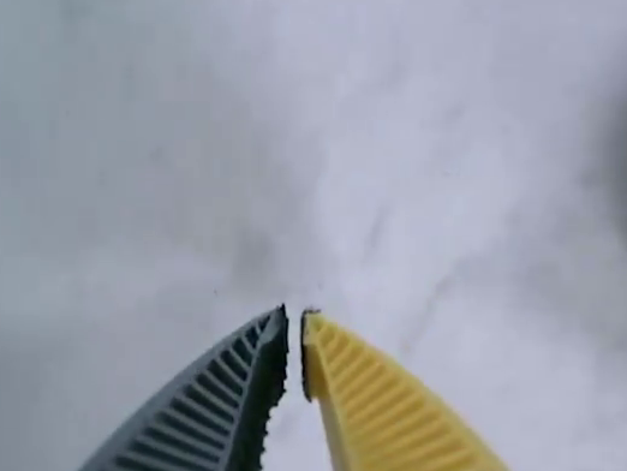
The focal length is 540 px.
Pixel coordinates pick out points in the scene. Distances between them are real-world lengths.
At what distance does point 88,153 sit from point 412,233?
8.9cm

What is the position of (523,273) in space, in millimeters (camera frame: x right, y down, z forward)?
(61, 11, 155)

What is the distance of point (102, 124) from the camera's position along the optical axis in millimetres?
142

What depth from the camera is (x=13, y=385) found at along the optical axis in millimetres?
147

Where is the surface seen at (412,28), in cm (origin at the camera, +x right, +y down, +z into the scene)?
(2.7, -5.7, 14.8)

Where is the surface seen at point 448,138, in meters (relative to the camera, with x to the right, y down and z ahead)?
(0.038, -0.027, 0.150)

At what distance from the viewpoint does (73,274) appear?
5.81 inches

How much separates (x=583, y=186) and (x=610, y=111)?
2.3 centimetres

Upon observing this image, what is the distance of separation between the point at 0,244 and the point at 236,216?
6.1 centimetres

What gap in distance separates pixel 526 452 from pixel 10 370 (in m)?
0.147

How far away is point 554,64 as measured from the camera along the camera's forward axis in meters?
0.152

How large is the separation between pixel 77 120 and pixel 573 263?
14.1 cm

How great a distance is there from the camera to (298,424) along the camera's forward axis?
6.16 inches

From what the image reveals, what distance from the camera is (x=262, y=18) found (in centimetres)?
14.5

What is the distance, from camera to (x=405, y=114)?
0.149 metres

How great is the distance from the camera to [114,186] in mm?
144

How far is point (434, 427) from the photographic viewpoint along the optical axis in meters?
0.091
